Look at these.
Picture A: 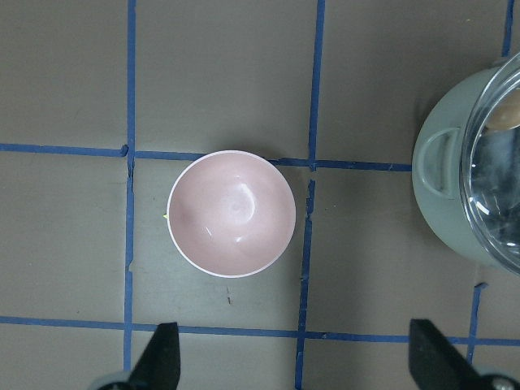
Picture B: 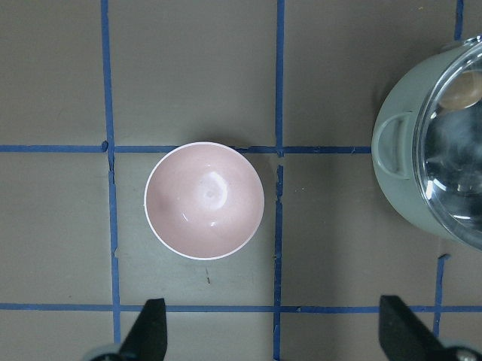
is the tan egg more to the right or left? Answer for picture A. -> right
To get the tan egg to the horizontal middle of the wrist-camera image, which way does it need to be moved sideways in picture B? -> left
